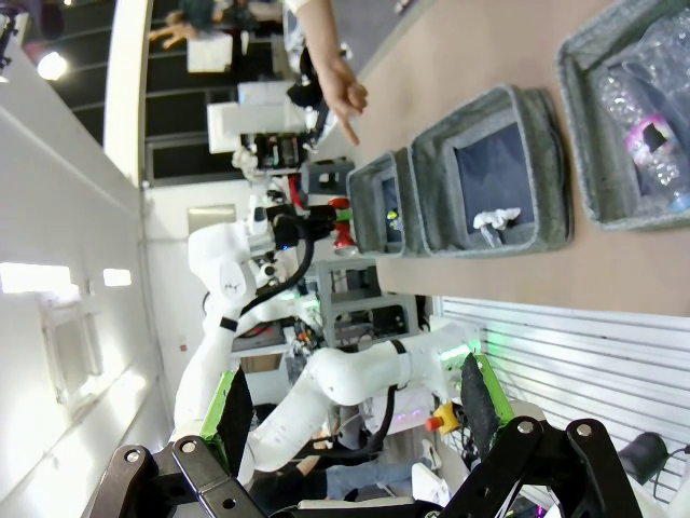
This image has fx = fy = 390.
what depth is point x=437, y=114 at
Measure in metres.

It's roughly 0.732 metres from the lens.

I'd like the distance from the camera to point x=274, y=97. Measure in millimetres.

Estimated at 4297 millimetres.

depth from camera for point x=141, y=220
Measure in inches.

Around 209.7 inches.

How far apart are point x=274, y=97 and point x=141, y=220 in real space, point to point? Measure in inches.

Just about 107.4 inches.

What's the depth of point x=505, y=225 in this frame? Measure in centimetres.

57.2 centimetres.

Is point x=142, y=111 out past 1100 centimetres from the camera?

No

